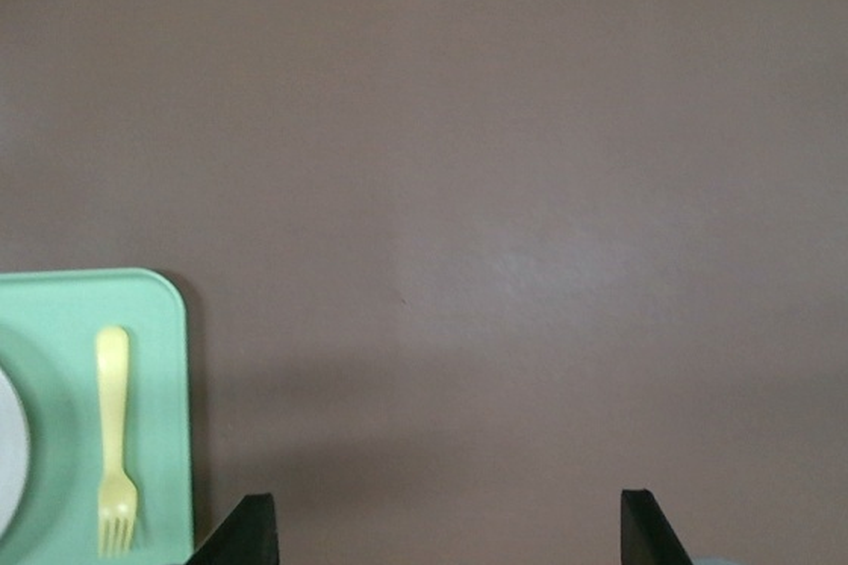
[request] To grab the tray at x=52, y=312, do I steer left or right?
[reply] Left
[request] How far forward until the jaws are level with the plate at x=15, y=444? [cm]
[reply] 23.8 centimetres
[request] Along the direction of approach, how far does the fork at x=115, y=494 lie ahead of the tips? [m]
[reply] 0.238 metres
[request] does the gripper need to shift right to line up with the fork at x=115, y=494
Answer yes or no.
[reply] No
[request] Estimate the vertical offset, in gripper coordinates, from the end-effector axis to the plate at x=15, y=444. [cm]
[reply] Down by 7.7 centimetres
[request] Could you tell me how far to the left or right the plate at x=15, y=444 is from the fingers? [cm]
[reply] Left by 31.7 centimetres
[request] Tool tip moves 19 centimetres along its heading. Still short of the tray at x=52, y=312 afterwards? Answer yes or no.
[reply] Yes
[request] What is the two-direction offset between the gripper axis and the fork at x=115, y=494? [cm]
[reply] Left by 25.1 centimetres / down by 11.4 centimetres
